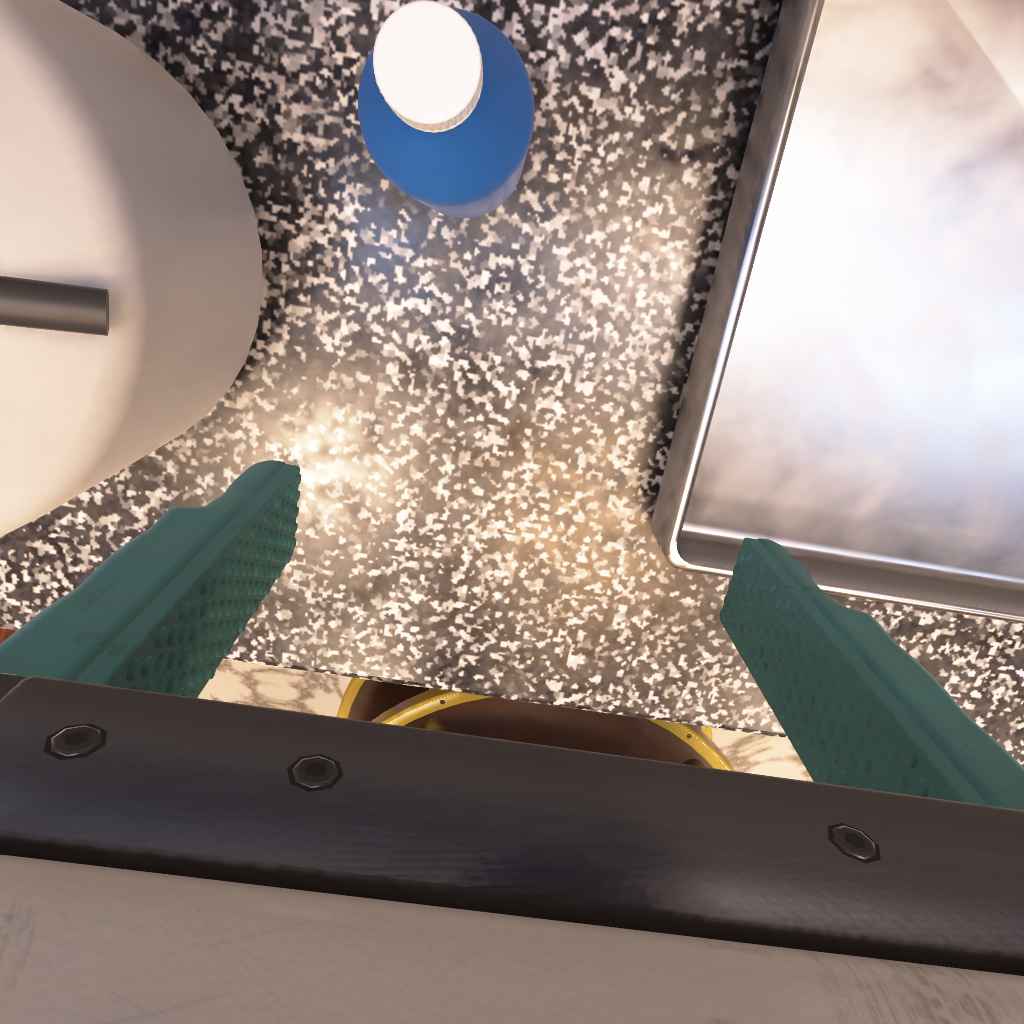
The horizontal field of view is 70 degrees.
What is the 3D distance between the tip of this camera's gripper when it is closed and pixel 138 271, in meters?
0.187

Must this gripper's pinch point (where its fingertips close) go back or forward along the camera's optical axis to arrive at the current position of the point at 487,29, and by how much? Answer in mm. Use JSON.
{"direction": "forward", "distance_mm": 83}

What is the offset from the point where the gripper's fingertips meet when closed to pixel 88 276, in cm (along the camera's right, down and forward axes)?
(-14.8, -9.0, 6.9)

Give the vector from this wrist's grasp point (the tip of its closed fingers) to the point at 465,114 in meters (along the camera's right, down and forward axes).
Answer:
(-0.016, -0.133, 0.044)

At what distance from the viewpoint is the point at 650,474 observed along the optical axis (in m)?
0.489

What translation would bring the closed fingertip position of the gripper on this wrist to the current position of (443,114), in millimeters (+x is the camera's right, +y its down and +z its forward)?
(-22, -127, 34)

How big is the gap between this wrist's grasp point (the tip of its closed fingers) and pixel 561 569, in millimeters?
329

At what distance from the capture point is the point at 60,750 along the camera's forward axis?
6.2 cm

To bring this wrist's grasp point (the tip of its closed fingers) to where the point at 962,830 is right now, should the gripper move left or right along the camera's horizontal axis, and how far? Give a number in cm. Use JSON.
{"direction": "right", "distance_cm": 4.3}

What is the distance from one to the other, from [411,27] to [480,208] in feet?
0.481

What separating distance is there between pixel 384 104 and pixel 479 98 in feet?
0.116

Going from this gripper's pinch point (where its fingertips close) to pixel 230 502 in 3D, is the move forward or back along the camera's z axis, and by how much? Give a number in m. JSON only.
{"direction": "back", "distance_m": 0.039}

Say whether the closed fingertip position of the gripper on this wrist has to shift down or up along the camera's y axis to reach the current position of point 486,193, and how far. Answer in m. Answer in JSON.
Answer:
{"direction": "up", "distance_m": 0.137}

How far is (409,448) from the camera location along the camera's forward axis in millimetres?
481

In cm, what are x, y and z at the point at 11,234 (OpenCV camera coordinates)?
(-16.3, -9.0, 24.0)

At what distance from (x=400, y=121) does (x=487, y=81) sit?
33 mm

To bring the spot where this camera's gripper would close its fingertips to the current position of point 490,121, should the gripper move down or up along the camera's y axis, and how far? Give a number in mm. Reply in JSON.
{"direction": "up", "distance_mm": 147}

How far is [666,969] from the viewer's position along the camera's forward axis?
0.052 metres

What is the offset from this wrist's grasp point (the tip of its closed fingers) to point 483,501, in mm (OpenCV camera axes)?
(-21, -15, 308)

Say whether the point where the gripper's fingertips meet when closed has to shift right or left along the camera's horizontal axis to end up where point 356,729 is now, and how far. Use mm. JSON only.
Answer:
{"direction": "left", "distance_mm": 17}
